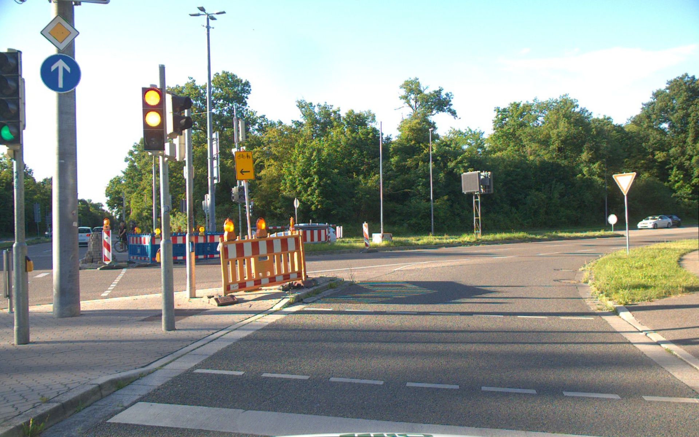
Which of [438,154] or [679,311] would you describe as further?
[438,154]

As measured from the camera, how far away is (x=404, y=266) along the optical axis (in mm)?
18260

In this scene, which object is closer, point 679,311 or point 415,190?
point 679,311

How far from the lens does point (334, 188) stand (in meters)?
55.9

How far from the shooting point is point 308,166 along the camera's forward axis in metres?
55.9

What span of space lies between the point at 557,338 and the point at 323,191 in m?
48.1

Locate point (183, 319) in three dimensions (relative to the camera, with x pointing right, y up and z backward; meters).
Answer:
(-2.64, -1.54, -9.05)

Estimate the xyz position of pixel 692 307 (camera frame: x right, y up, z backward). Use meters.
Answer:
(5.38, -1.41, -9.36)

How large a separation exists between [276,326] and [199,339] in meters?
1.22

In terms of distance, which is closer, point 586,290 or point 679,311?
point 679,311

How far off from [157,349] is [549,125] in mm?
75788

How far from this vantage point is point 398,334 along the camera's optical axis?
785 cm

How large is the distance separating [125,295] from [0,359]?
566 centimetres

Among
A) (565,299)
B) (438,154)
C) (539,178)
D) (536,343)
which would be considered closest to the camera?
(536,343)

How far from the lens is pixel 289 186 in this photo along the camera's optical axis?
188 feet

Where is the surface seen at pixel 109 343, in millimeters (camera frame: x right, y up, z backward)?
(-3071, -1527, -7348)

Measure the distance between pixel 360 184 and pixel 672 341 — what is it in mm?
58910

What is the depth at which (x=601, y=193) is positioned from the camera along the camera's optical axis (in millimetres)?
73235

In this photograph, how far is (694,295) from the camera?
35.1ft

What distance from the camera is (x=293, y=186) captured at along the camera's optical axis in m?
56.4

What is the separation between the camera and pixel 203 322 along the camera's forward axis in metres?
8.70

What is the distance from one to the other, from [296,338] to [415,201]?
54235 millimetres

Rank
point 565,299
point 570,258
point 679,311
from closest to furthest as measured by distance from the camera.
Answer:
1. point 679,311
2. point 565,299
3. point 570,258
